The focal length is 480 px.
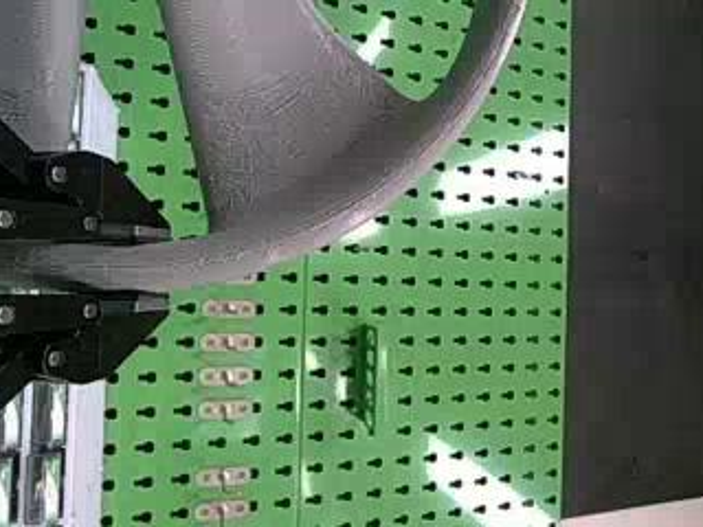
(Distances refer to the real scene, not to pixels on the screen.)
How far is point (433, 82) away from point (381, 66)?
93 mm

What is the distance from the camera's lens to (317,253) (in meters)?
0.727

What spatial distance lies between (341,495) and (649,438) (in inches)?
26.63

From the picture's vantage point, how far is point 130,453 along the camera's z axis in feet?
2.128

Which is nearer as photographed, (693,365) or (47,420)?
(47,420)

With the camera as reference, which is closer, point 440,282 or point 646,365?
point 440,282

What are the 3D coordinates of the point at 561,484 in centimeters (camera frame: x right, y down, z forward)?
(37.3, 39.3, 82.7)

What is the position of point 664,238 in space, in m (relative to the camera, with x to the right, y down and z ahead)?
(0.669, -0.054, 0.994)

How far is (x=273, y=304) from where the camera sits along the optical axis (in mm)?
707

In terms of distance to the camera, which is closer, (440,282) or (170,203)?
(170,203)

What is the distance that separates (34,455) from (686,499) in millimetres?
1194

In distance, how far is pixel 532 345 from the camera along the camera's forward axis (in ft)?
2.704

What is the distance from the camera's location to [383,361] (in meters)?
0.684

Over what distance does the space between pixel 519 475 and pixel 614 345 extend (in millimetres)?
346

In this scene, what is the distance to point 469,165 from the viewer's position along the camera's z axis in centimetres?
80.2

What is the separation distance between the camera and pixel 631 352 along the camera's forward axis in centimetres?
96.0

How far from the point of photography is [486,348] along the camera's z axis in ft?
2.624

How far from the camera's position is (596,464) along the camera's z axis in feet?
3.042

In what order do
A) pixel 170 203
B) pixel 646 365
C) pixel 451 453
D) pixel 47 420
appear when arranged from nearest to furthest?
pixel 47 420
pixel 170 203
pixel 451 453
pixel 646 365

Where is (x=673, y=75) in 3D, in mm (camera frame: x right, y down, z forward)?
(699, -409, 1010)

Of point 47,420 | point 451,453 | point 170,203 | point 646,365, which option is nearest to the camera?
point 47,420

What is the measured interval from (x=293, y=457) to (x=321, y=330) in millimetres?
195

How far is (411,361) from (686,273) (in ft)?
2.261
